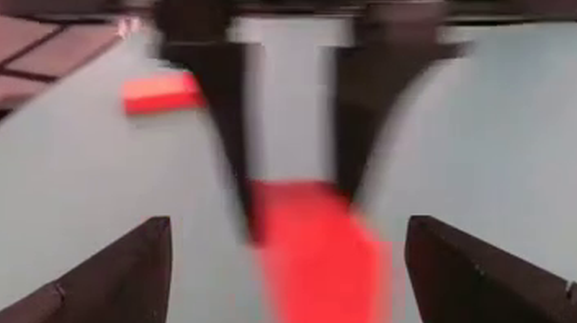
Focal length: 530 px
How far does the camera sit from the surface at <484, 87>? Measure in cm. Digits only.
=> 41.1
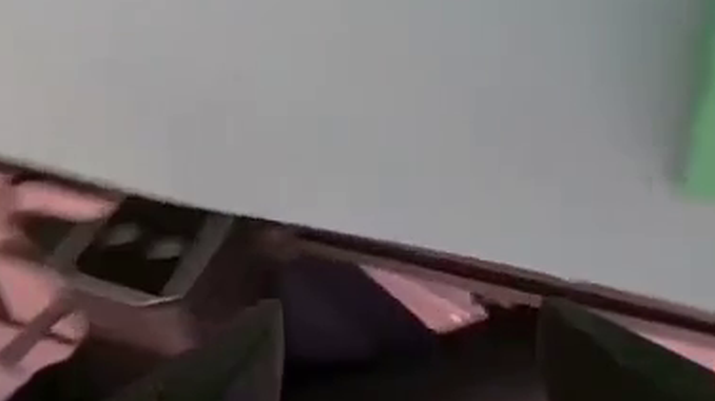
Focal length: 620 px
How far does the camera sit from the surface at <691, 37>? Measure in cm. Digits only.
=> 13.8
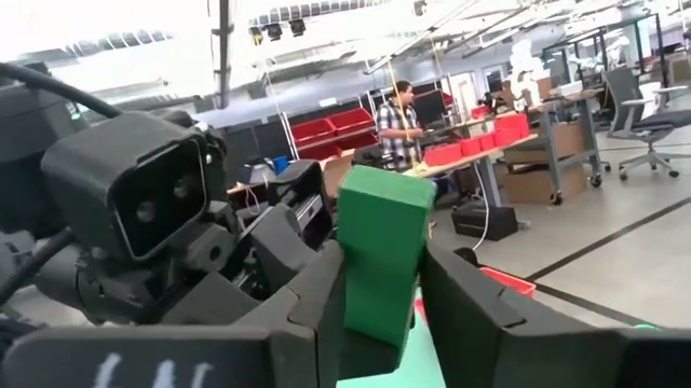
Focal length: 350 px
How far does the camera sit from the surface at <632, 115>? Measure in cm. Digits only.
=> 339.4
